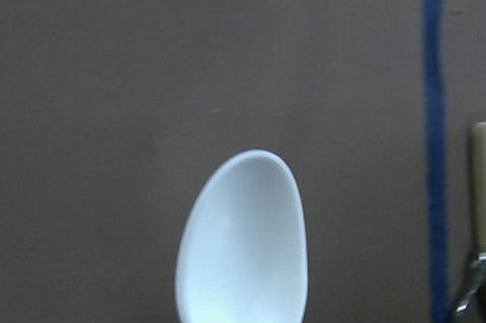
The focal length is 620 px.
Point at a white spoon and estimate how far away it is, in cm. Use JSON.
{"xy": [241, 282], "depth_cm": 21.1}
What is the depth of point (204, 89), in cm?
30.7
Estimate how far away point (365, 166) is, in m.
0.31
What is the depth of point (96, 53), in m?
0.30
